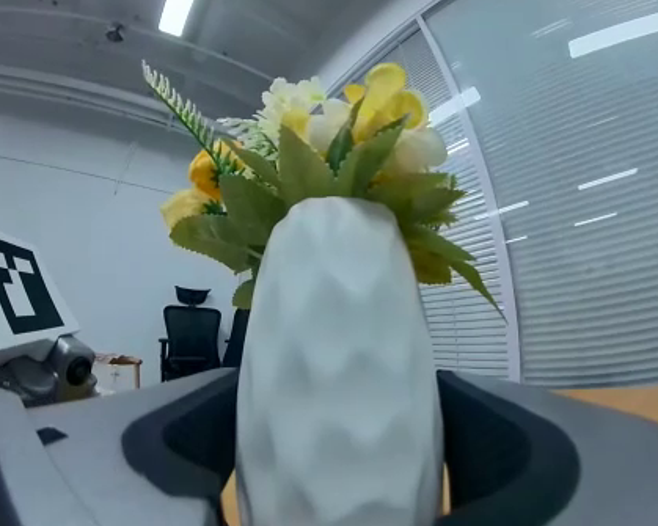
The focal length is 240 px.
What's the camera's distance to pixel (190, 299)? 207.7 cm
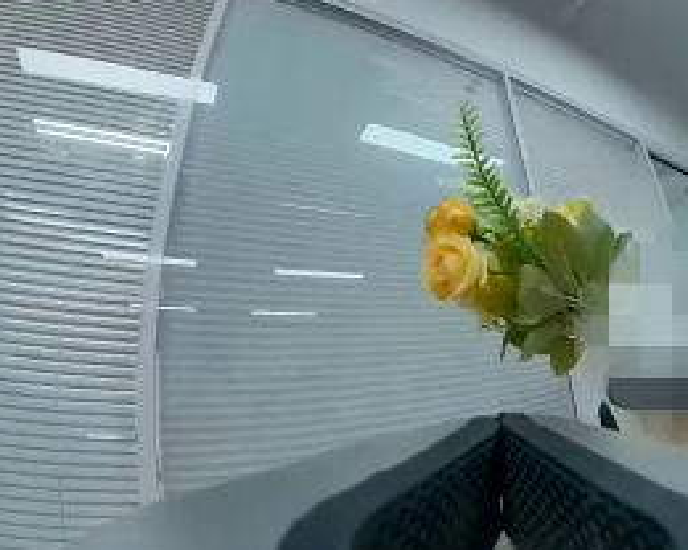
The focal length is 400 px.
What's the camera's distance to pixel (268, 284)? 89.8 cm
